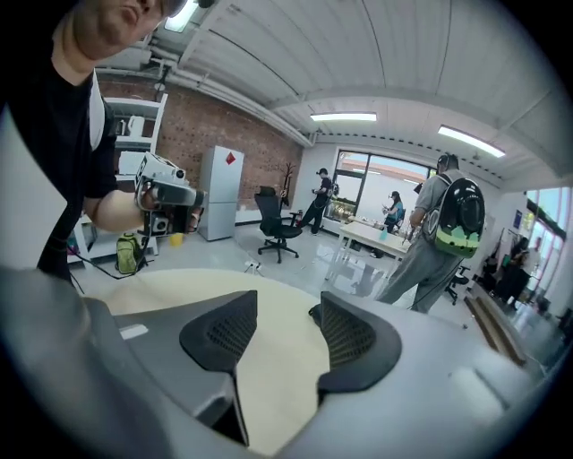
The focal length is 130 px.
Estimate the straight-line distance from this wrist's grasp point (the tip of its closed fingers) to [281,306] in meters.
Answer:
0.375

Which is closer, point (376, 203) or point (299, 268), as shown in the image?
point (299, 268)

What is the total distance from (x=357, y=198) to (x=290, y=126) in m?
2.682

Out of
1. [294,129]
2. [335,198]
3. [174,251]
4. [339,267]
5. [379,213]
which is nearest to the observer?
[174,251]

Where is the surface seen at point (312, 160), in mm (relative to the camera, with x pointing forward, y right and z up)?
(4082, 789, 2179)

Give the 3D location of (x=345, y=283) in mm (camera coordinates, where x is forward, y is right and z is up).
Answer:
(1793, 820, -819)

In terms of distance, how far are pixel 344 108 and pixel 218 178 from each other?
8.902ft

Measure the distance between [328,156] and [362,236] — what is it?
130.03 inches

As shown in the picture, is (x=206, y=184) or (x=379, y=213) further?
(x=379, y=213)

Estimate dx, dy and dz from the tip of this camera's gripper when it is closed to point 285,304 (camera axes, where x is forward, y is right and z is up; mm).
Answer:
(319, -5, -211)

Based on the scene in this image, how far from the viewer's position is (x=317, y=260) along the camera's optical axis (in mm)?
2327

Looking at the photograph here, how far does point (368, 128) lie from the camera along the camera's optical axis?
8.158 ft

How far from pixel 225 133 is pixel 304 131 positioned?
2528 millimetres

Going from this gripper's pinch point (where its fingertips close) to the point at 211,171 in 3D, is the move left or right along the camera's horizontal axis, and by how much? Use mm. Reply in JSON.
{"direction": "left", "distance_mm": 1124}

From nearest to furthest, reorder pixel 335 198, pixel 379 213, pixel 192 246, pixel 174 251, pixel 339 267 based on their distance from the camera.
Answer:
pixel 174 251, pixel 192 246, pixel 339 267, pixel 379 213, pixel 335 198

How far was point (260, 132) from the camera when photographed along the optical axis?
2.749 meters

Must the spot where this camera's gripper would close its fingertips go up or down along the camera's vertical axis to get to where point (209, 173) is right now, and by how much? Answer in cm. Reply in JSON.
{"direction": "up", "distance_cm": 87.6}

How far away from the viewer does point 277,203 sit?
250.5 centimetres

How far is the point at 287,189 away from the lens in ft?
12.500

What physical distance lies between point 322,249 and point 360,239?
1.419 metres

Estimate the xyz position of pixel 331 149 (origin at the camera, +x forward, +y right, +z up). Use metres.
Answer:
(3.698, 1.318, 2.384)

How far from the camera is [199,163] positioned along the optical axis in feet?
6.653

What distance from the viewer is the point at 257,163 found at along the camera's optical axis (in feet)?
9.961

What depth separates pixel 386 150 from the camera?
2.800 metres

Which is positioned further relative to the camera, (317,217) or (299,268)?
(317,217)

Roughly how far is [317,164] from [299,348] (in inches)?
176.79

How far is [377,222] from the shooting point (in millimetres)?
3044
